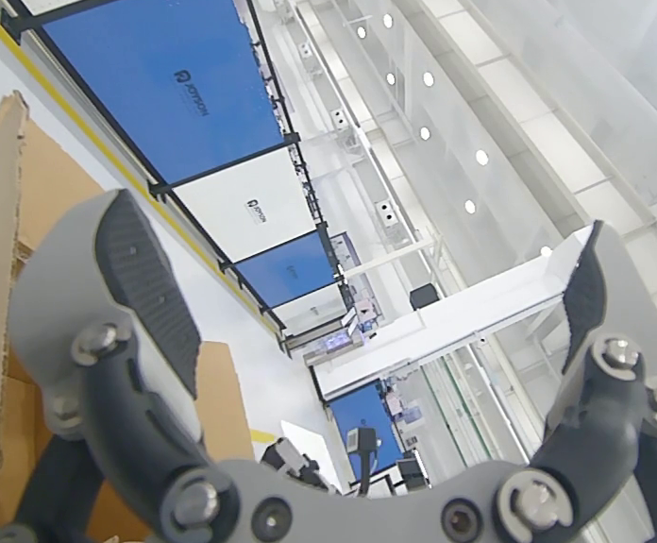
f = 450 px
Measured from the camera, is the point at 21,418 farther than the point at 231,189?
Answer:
no
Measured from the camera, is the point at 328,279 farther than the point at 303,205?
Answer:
yes
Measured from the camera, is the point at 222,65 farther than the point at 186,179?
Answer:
no
